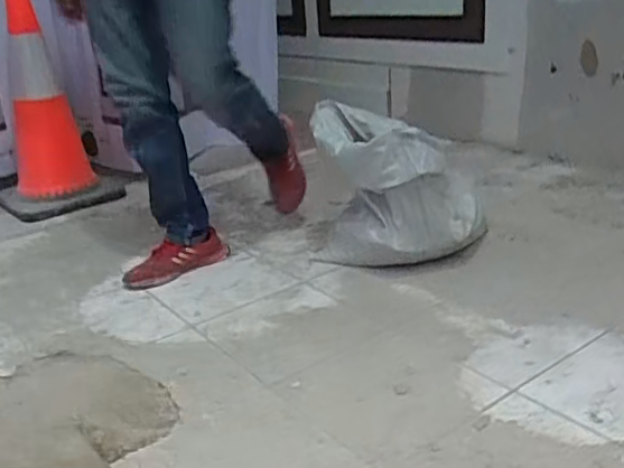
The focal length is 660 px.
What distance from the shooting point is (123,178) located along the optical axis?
2556mm

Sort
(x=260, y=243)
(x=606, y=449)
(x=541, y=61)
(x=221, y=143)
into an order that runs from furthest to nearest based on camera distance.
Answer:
(x=221, y=143), (x=541, y=61), (x=260, y=243), (x=606, y=449)

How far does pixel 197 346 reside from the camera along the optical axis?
4.450 ft

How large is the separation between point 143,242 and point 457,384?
1100 mm

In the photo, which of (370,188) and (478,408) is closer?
(478,408)

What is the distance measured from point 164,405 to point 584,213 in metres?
1.36

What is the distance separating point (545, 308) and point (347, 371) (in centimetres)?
47.4

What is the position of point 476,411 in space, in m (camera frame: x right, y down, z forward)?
(0.272, 0.293, 1.087)

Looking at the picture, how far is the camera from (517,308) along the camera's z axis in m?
1.41

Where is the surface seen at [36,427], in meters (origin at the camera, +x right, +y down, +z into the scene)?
(-0.477, 0.335, 1.139)

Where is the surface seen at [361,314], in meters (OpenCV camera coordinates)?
(0.109, 0.176, 1.449)

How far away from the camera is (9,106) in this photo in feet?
7.67

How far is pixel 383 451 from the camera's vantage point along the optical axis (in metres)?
1.00

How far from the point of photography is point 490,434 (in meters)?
1.03

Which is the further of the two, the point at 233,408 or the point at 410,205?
the point at 410,205

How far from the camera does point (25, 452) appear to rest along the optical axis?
1.07m

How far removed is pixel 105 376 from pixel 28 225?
41.01 inches

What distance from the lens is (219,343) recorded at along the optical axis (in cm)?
136.5

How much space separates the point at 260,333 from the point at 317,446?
0.39m

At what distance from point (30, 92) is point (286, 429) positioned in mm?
1773

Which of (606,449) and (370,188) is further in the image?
(370,188)

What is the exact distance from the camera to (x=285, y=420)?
1.09m

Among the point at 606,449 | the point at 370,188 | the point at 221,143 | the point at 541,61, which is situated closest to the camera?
the point at 606,449
